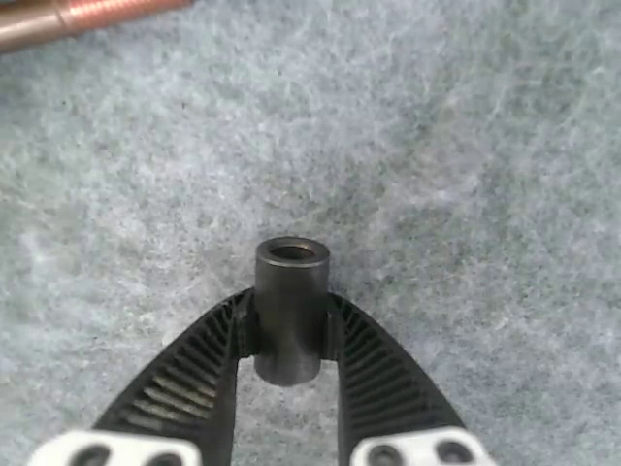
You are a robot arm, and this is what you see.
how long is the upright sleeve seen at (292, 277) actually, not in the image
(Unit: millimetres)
Roughly 40 mm.

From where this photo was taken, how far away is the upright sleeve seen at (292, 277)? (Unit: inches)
Roughly 4.2 in.

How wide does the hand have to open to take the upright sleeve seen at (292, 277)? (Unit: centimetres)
Roughly 1.8 cm.

